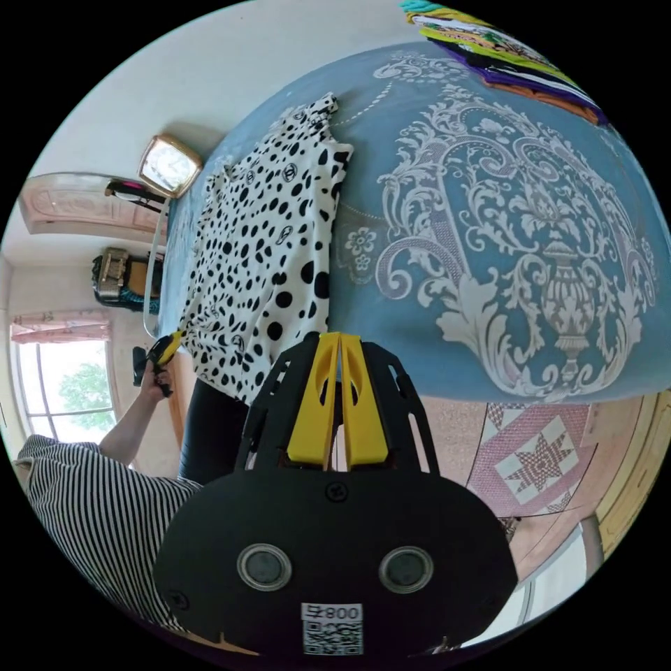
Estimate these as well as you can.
Say whether the point at 226,286 is located less than 60 cm from the camera that shot this. Write 1 for yes and 0 for no.
Answer:
1
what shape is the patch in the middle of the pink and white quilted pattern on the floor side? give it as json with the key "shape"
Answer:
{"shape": "star"}
Where along the depth axis is the polka dot vest @ 262,244, counting from the camera? (in centimetres) Reply in plain English.
Answer:
The photo places the polka dot vest @ 262,244 at a depth of 35.3 cm.
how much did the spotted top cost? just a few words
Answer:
can't tell from the photo
Please give distance of the polka dot vest @ 262,244 from the point at 292,321. (in centimetres) Reply in plain English.
Answer:
The actual distance between the polka dot vest @ 262,244 and the point at 292,321 is close to 19.5 cm.
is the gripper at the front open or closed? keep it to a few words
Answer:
closed, or very nearly
I'd like the distance from the camera to the point at 317,298. (in centimetres) Reply in plain English.
Answer:
The point at 317,298 appears at a camera distance of 25.5 cm.
